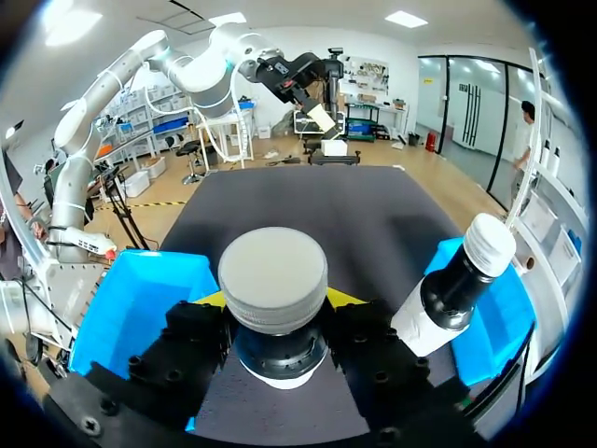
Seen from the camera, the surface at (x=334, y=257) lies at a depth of 32.2 cm.
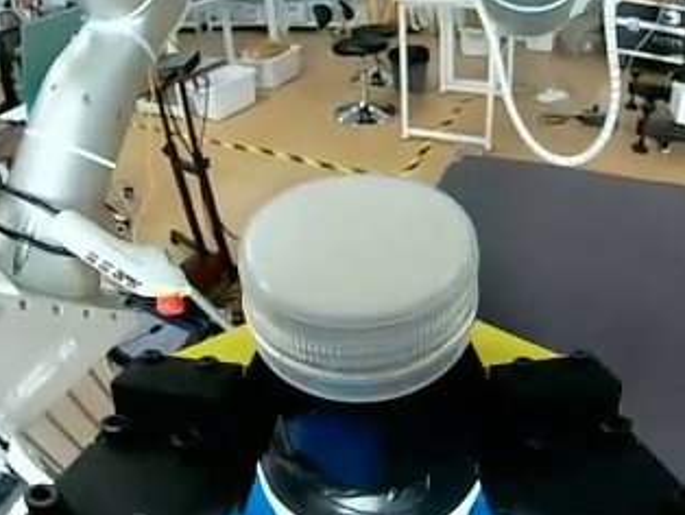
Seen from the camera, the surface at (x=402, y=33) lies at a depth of 196.0 cm.
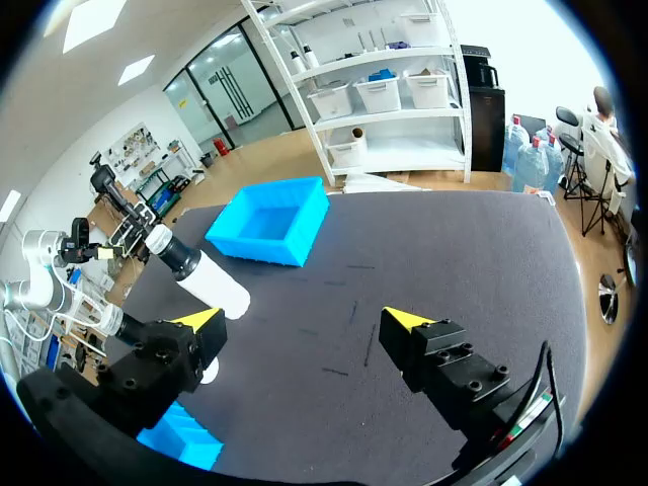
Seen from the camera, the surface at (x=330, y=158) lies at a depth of 178.2 cm.
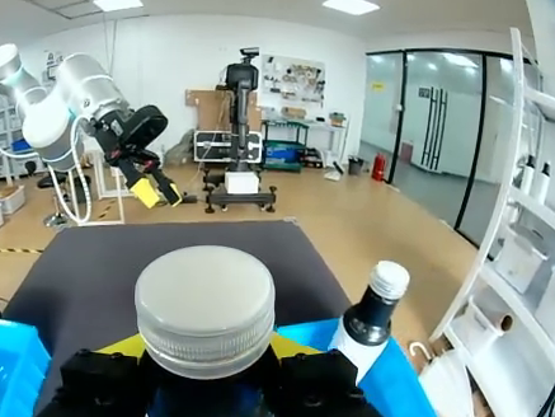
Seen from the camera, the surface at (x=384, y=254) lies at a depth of 226.3 cm.
